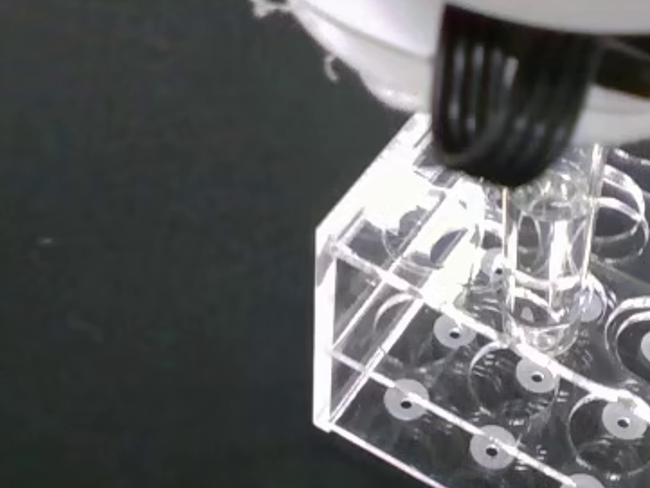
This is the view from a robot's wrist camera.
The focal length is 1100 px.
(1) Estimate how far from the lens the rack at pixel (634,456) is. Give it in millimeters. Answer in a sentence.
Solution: From where the picture was taken, the rack at pixel (634,456) is about 259 mm away.
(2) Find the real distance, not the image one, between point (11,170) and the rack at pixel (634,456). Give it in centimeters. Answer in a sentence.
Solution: Going straight from point (11,170) to the rack at pixel (634,456) covers 18.2 cm.
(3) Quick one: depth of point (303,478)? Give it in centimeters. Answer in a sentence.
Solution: Point (303,478) is at a depth of 25.5 cm.
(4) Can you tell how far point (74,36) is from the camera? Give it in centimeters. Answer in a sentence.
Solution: Point (74,36) has a depth from the camera of 34.4 cm.
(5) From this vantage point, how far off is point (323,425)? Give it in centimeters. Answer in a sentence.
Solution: Relative to the camera, point (323,425) sits at a depth of 26.3 cm.
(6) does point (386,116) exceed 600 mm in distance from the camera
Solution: No
